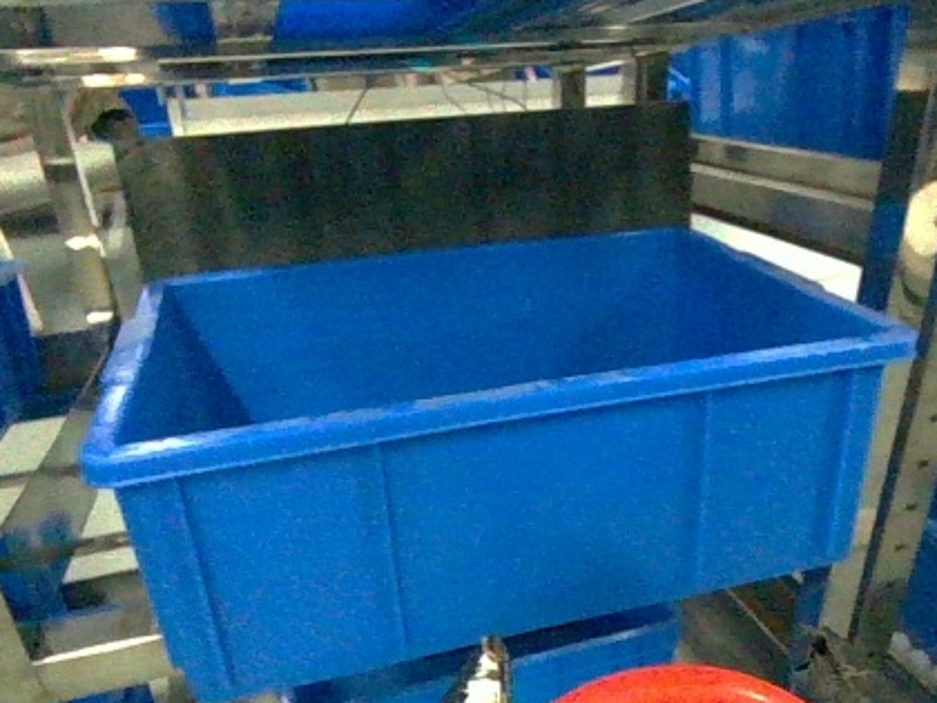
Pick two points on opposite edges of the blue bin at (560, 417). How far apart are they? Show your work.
Real size ~ 44.4 cm
Edges: (120, 506), (910, 348)
Size in pixels = sqrt((910 - 120)**2 + (506 - 348)**2) = 806 px
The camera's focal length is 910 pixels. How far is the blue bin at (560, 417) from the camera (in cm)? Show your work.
Distance from the camera = focal length * real size / size in pixels = 910 * 44.4 / 806 = 50.1 cm
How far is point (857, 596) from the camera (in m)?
0.89
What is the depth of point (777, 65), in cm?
108.3
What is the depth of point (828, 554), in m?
0.62
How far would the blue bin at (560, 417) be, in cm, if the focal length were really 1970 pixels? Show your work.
Distance from the camera = focal length * real size / size in pixels = 1970 * 44.4 / 806 = 108.5 cm
